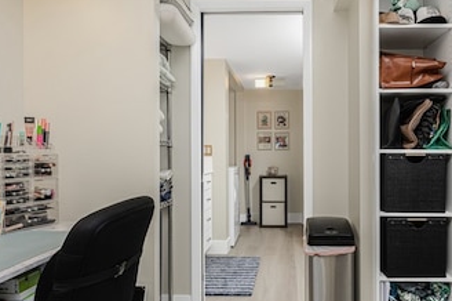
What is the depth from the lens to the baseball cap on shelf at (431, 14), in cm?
228.9
